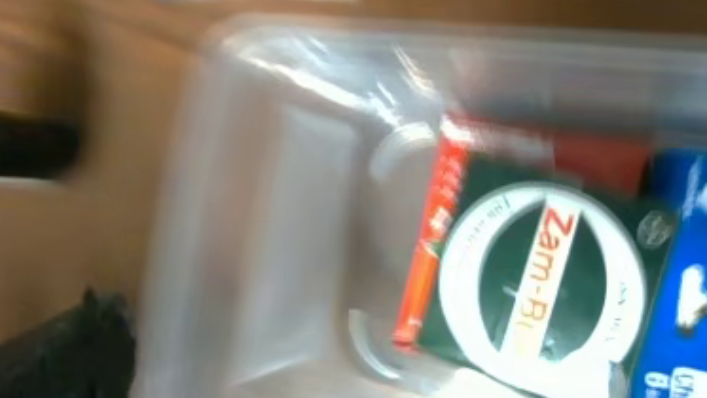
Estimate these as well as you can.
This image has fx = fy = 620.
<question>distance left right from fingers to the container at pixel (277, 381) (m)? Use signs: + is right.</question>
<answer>-0.068</answer>
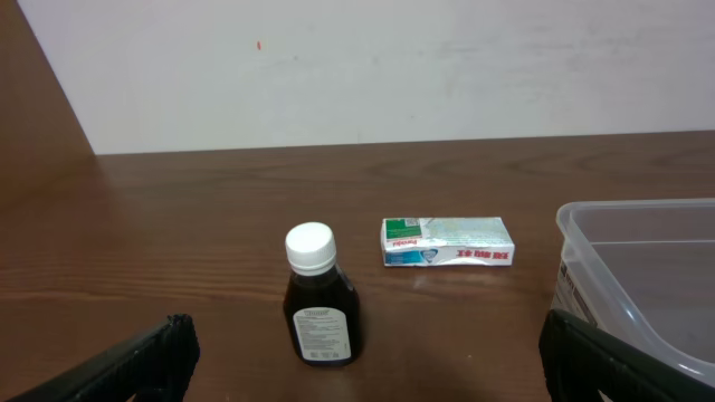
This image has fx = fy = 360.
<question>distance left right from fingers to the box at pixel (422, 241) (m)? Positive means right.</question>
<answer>0.058</answer>
